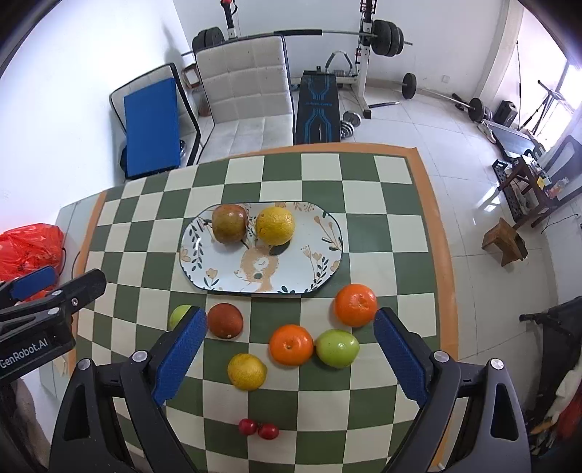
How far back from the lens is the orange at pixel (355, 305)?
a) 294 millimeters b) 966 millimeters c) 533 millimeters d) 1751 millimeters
a) 294 millimeters
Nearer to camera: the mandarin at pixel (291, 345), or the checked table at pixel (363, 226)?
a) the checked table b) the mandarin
b) the mandarin
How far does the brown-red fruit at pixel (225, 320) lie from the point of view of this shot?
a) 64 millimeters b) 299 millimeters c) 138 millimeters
b) 299 millimeters
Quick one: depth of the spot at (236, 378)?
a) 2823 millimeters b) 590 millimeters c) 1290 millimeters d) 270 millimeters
d) 270 millimeters
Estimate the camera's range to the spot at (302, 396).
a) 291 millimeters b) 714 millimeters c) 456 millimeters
a) 291 millimeters
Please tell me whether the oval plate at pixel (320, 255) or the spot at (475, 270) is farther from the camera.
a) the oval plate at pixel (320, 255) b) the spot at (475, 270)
b) the spot at (475, 270)
